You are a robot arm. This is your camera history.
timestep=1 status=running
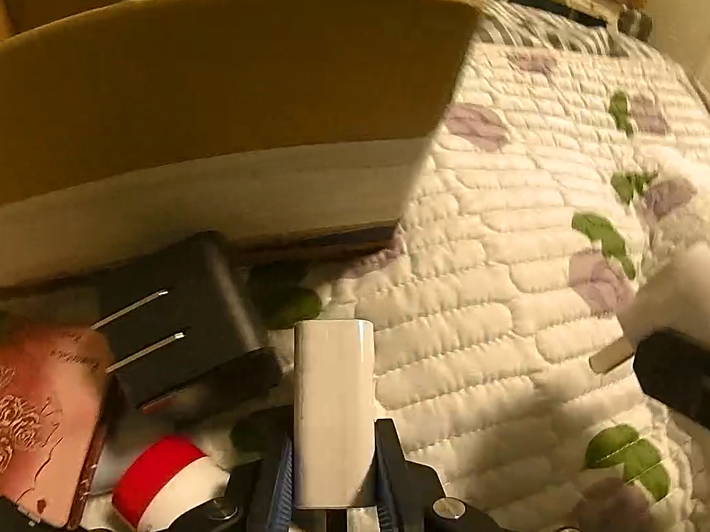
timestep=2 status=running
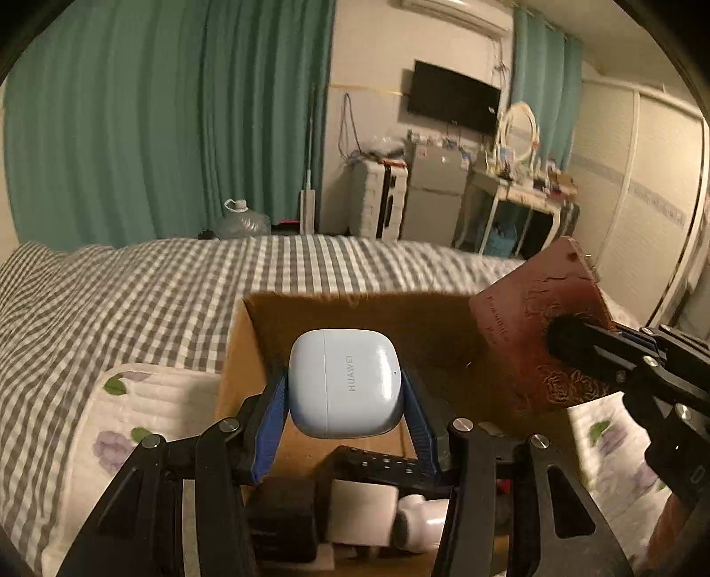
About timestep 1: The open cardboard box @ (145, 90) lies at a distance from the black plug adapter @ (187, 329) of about 6 centimeters.
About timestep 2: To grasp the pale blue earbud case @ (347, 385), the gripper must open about 5 centimeters.
